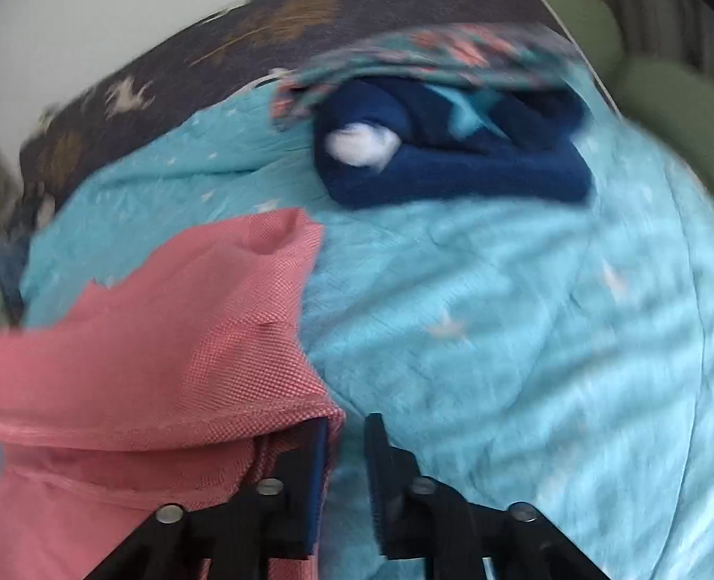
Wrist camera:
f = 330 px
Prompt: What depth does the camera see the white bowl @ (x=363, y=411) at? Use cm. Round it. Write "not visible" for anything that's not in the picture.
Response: not visible

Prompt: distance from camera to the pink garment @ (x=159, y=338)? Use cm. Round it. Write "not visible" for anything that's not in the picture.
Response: around 15 centimeters

